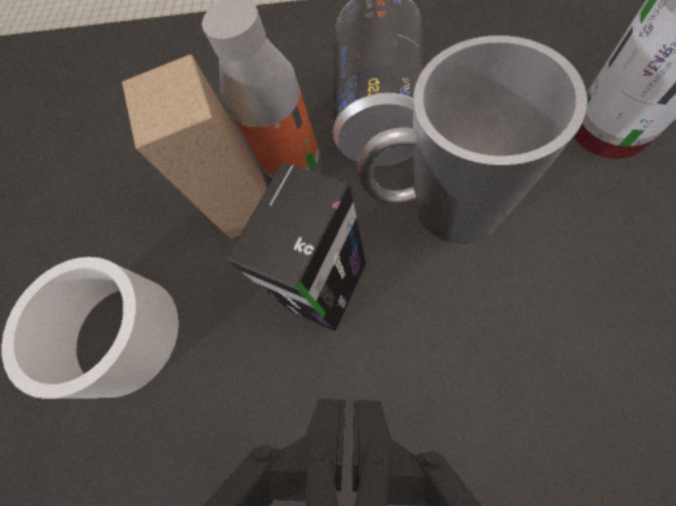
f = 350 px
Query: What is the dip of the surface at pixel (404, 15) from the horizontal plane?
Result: about 33 degrees
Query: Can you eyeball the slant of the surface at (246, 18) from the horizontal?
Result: about 1 degree
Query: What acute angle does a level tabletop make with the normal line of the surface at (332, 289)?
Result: about 0 degrees
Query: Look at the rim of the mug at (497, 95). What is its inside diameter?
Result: about 7.3 cm
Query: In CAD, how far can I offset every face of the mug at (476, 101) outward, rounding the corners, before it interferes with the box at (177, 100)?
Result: about 7.1 cm
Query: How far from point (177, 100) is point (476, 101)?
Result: about 17.7 cm
